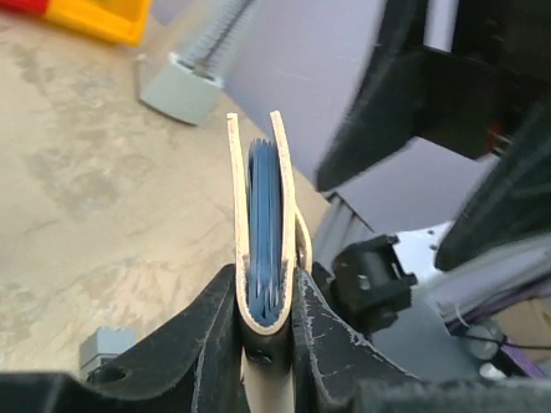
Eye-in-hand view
hey which is further back, pixel <321, 360> or pixel <163, 203> -> pixel <163, 203>
Depth of pixel <125, 195> from the viewer? -> 20.2 inches
distance from pixel <148, 388> to pixel <168, 3>? -> 30.9 inches
Need the closer of pixel <148, 388> and pixel <256, 177> to the camera. -> pixel <148, 388>
what is distance of pixel <401, 168> to the camera -> 30.6 inches
How far is pixel <168, 3> from where the picture was taken? -> 29.7 inches
